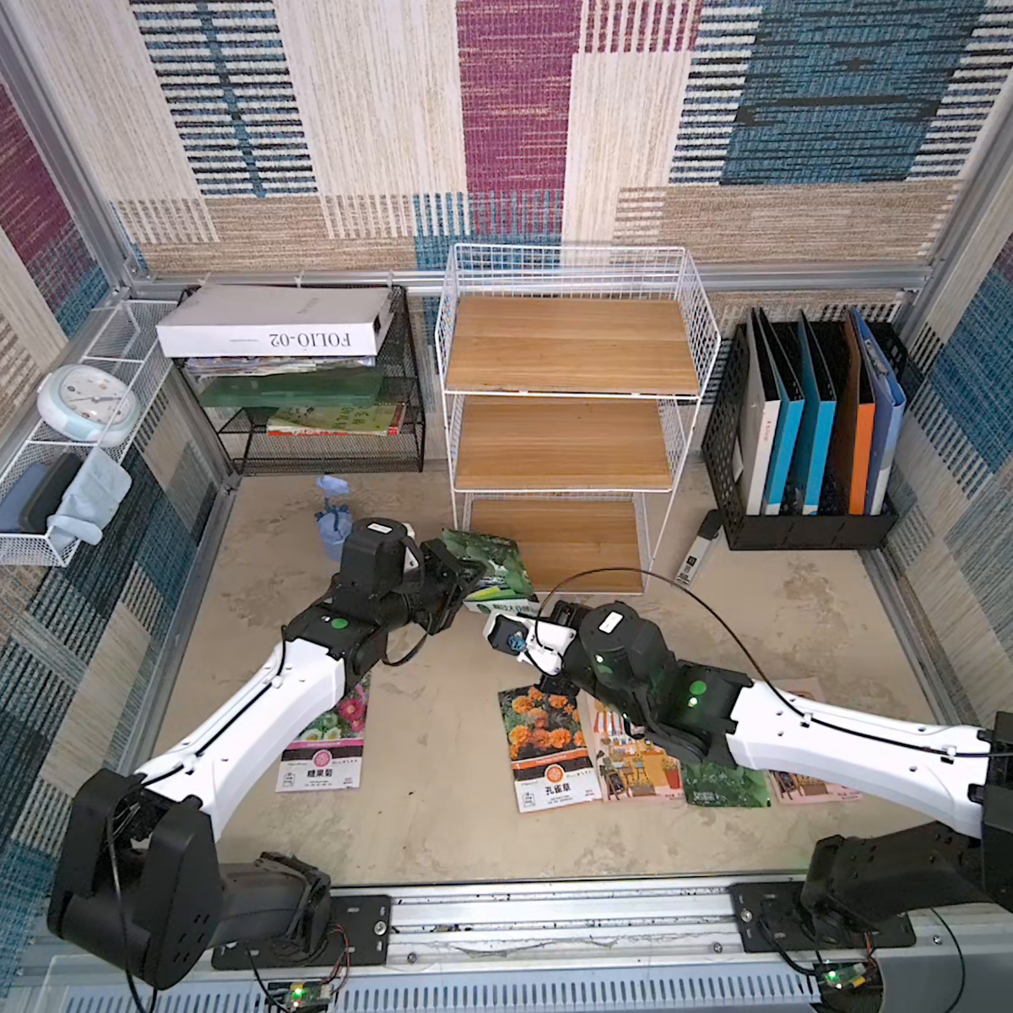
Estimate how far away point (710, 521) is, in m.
1.074
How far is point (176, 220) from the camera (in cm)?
89.2
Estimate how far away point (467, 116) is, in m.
0.794
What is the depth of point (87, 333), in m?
0.859
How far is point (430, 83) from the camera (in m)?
0.764
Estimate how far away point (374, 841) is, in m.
0.818
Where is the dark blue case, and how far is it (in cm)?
(26, 506), 65.2 cm
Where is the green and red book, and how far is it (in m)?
(386, 421), 1.029 m
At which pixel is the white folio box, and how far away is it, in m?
(195, 316), 0.852 m
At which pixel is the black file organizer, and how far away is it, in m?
(804, 417), 0.893 m
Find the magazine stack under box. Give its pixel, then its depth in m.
(199, 369), 0.797 m
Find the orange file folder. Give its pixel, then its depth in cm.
(861, 468), 97.5 cm
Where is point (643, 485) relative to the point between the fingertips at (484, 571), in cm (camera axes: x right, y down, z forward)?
21.2, -11.2, 2.9
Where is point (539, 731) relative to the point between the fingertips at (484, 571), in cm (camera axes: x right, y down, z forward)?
7.5, 23.0, 7.4
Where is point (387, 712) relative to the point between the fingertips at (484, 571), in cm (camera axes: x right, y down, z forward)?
-14.3, 21.3, 10.3
